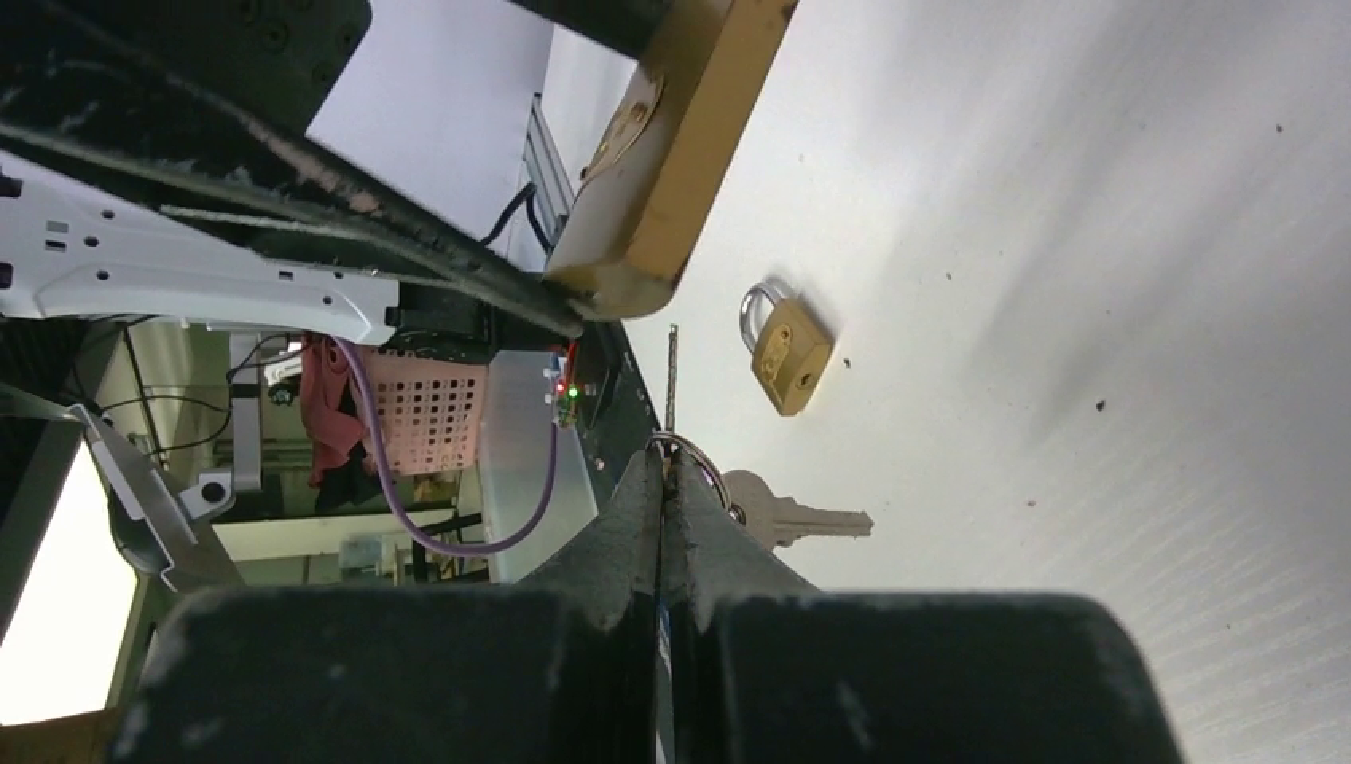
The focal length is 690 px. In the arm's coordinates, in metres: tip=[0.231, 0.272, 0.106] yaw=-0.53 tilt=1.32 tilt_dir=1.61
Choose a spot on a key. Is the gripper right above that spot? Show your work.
Key: at (781, 518)
Going straight down, the gripper lands at: (995, 453)
Error right in the image ≈ 0.012 m (as if seen from straight overhead; perspective puts the point's pixel left of the landing spot)
Error up in the image ≈ -0.012 m
Image right, in the arm's axes = (cos(yaw), sin(yaw)) = (cos(-0.53), sin(-0.53)) = (0.863, -0.506)
Image up, in the arm's axes = (-sin(yaw), cos(yaw)) = (0.506, 0.863)
Move = error right × image right + error up × image up = 0.012 × (0.863, -0.506) + (-0.012) × (0.506, 0.863) = (0.004, -0.016) m
Goal = tip + move = (0.231, 0.272) + (0.004, -0.016) = (0.235, 0.256) m
Length of the move = √(0.004² + (-0.016)²) = 0.016 m
Lined up (within 0.02 m)? 0.016 < 0.02, so yes
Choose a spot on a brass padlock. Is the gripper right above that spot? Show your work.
Brass padlock: at (791, 343)
Going straight down, the gripper lands at: (995, 453)
Error right in the image ≈ -0.085 m
Error up in the image ≈ 0.041 m
Image right, in the arm's axes = (cos(yaw), sin(yaw)) = (cos(-0.53), sin(-0.53)) = (0.863, -0.506)
Image up, in the arm's axes = (-sin(yaw), cos(yaw)) = (0.506, 0.863)
Move = error right × image right + error up × image up = -0.085 × (0.863, -0.506) + 0.041 × (0.506, 0.863) = (-0.053, 0.078) m
Goal = tip + move = (0.231, 0.272) + (-0.053, 0.078) = (0.178, 0.350) m
Length of the move = √((-0.053)² + 0.078²) = 0.094 m
Lined up (within 0.02 m)? 0.094 ≥ 0.02, so no
